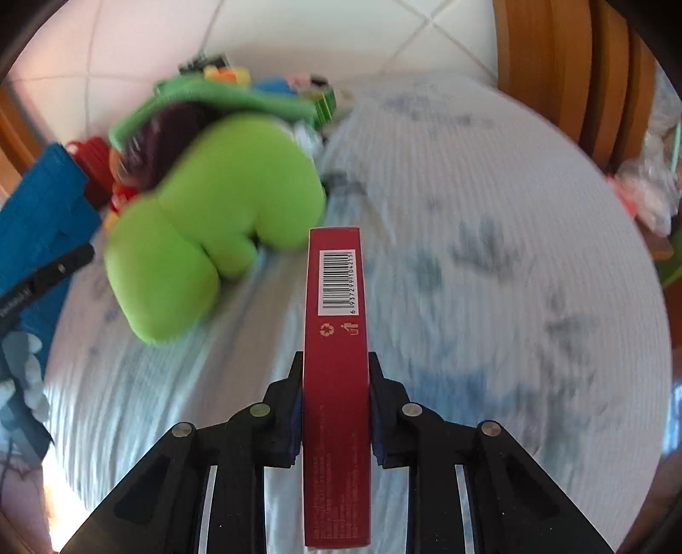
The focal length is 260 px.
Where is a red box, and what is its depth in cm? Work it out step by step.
Position in the image: (336, 384)
Opposite edges: (302, 388), (369, 387)
Size in pixels = √((369 − 302)² + (388 − 387)²) = 67 px
Real size ≈ 2.5 cm
Distance from the camera = focal length × real size / size in pixels = 260 × 2.5 / 67 = 9.7 cm
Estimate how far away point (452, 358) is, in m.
0.143
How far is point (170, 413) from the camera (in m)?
0.170
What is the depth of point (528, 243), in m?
0.164
